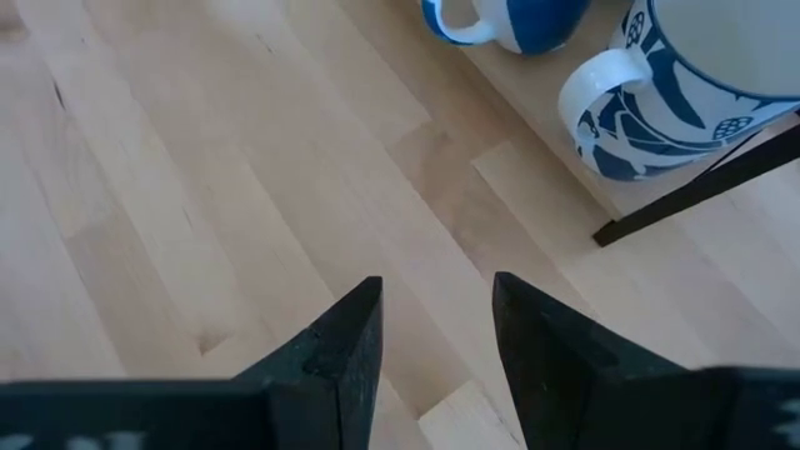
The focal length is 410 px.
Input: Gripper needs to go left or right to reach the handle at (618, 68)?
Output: I'm going with right.
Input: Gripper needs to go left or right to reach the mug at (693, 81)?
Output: I'm going with right.
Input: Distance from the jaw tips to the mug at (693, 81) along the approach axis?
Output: 3.0 inches in the pointing direction.
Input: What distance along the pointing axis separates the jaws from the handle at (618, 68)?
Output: Looks like 3.5 inches.
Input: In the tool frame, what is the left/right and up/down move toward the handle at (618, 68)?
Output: It's 3.3 inches to the right and 2.3 inches up in the gripper's frame.
